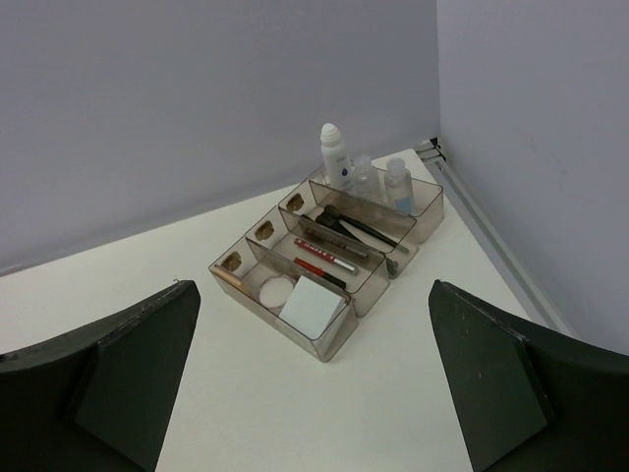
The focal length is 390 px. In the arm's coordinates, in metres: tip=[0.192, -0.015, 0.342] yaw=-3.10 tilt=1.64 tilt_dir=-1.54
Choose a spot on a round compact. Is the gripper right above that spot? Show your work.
Round compact: pixel (276, 292)
Where the gripper would land: below the picture
Error right in the picture ≈ -0.140 m
Error up in the picture ≈ 0.253 m
Picture right, in the arm's axes = (cos(yaw), sin(yaw)) = (cos(-3.10), sin(-3.10)) = (-0.999, -0.042)
Picture up, in the arm's axes = (-sin(yaw), cos(yaw)) = (0.042, -0.999)
Move = error right × picture right + error up × picture up = -0.140 × (-0.999, -0.042) + 0.253 × (0.042, -0.999) = (0.150, -0.247) m
New position = tip + move = (0.192, -0.015) + (0.150, -0.247) = (0.342, -0.262) m
Distance to move = √(0.150² + (-0.247)²) = 0.289 m
Lined up (within 0.02 m)? 0.289 ≥ 0.02, so no
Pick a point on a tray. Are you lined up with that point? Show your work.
Tray: pixel (333, 338)
Where the gripper would land: below the picture
Error right in the picture ≈ -0.055 m
Error up in the picture ≈ 0.163 m
Picture right, in the arm's axes = (cos(yaw), sin(yaw)) = (cos(-3.10), sin(-3.10)) = (-0.999, -0.042)
Picture up, in the arm's axes = (-sin(yaw), cos(yaw)) = (0.042, -0.999)
Move = error right × picture right + error up × picture up = -0.055 × (-0.999, -0.042) + 0.163 × (0.042, -0.999) = (0.062, -0.161) m
New position = tip + move = (0.192, -0.015) + (0.062, -0.161) = (0.254, -0.176) m
Distance to move = √(0.062² + (-0.161)²) = 0.173 m
Lined up (within 0.02 m)? 0.173 ≥ 0.02, so no
